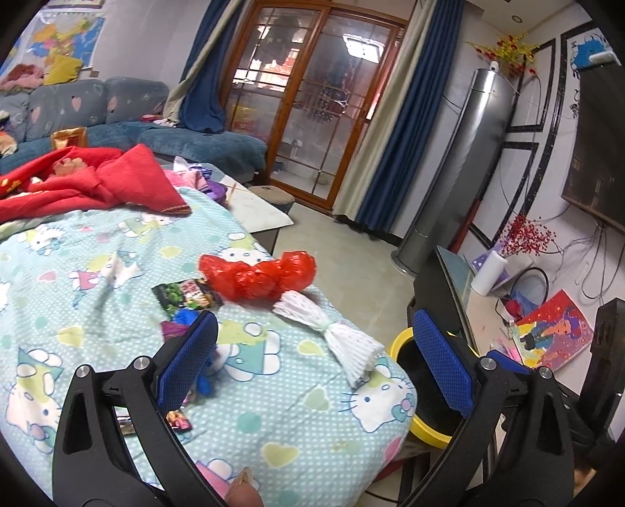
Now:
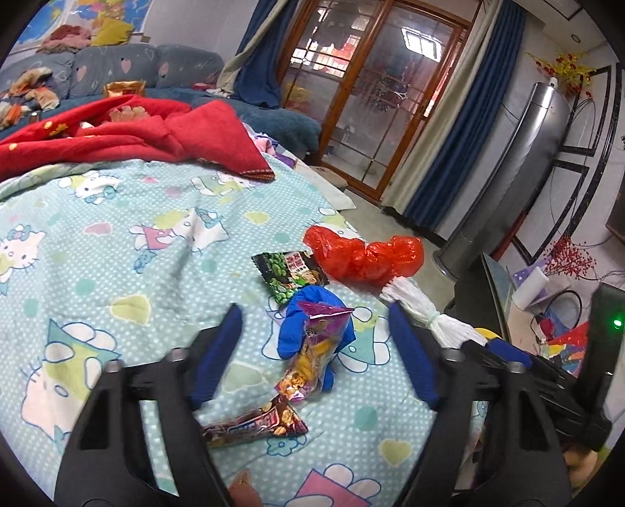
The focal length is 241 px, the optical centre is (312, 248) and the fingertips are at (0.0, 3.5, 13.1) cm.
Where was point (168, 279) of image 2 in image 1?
[93, 311]
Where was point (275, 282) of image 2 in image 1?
[172, 307]
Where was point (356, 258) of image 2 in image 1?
[239, 280]
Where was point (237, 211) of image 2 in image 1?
[153, 248]
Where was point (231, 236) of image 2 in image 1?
[145, 272]
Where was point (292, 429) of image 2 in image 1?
[176, 425]
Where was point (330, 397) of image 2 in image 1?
[213, 402]
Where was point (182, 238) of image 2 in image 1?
[104, 278]
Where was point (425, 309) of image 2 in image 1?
[315, 319]
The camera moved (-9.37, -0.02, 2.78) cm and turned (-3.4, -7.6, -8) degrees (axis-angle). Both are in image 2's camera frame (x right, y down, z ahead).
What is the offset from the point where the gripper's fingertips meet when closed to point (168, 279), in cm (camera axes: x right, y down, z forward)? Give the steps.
Match in image 1: (93, 311)
Lens distortion: too large to triangulate
Estimated depth ≈ 17.2 cm
Right of the camera ≈ -11.8 cm
Down from the camera ≈ 2.5 cm
From the fingertips = (right, down, depth) - fingertips = (-11.8, 2.5, 17.2) - (0.0, 3.5, 13.1) = (-11.8, -1.0, 4.1) cm
Would closing now pinch that exact spot? no
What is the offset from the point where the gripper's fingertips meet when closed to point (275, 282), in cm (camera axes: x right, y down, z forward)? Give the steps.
Match in image 1: (172, 307)
Lens distortion: too large to triangulate
Estimated depth ≈ 21.6 cm
Right of the camera = (x - centre x) * depth / focal length = (275 - 312) * 21.6 / 241 = -3.3 cm
Down from the camera = (y - centre y) * depth / focal length = (282 - 248) * 21.6 / 241 = 3.0 cm
From the fingertips = (right, down, depth) - fingertips = (-3.3, 3.0, 21.6) - (0.0, 3.5, 13.1) = (-3.3, -0.5, 8.5) cm
Would closing now pinch that exact spot? no
